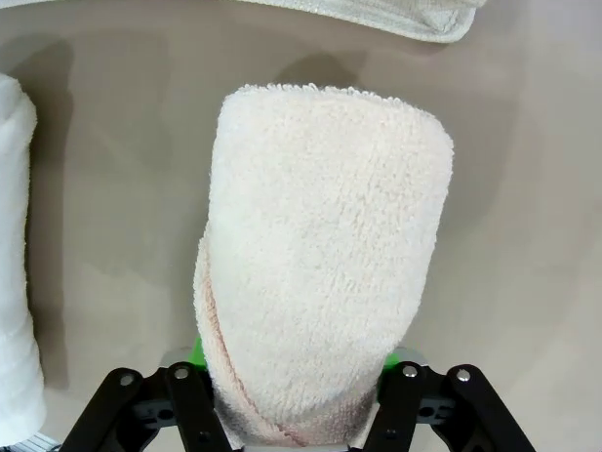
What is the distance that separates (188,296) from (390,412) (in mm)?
114

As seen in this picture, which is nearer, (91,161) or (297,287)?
(297,287)

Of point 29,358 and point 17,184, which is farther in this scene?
point 29,358

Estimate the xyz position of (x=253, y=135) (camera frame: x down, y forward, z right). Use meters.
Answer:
(-0.022, 0.085, -0.012)

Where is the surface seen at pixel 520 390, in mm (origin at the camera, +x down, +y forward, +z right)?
(105, 180, 143)

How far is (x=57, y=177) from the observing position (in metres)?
0.150

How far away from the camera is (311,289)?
3.48 inches

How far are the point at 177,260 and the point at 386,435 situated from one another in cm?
12.2

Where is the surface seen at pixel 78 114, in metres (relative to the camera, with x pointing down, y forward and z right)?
(-0.055, 0.143, -0.108)

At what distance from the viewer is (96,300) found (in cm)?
16.7

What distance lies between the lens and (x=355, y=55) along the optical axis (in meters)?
0.136

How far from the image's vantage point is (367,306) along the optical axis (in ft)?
0.297

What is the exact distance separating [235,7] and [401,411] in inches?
6.35

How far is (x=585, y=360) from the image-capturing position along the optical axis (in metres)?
0.176

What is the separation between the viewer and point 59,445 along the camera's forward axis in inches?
8.11

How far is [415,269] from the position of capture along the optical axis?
0.092 meters

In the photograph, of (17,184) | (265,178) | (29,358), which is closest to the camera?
(265,178)

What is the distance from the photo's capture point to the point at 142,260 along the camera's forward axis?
161 mm

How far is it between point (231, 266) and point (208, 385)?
0.132ft

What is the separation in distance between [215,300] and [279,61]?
0.328ft

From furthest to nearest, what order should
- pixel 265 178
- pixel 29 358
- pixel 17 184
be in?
1. pixel 29 358
2. pixel 17 184
3. pixel 265 178

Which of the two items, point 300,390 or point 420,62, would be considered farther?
point 420,62
